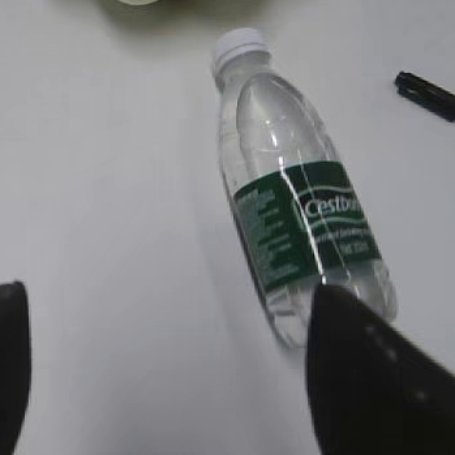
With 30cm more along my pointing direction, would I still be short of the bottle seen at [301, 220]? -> No.
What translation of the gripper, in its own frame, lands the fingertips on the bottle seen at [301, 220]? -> Right 6.8cm, then down 6.6cm, then forward 17.5cm.
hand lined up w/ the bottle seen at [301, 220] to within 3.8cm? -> No.
